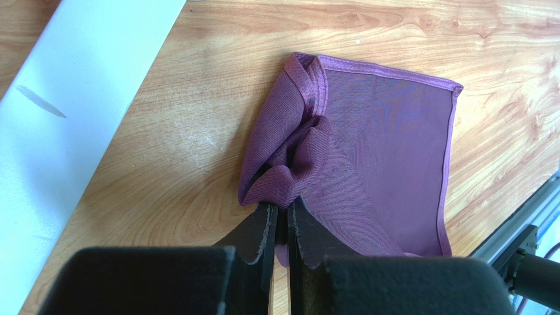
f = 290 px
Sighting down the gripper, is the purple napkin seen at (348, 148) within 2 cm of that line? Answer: no
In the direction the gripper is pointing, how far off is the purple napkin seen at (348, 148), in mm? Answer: The purple napkin seen at (348, 148): 48 mm.
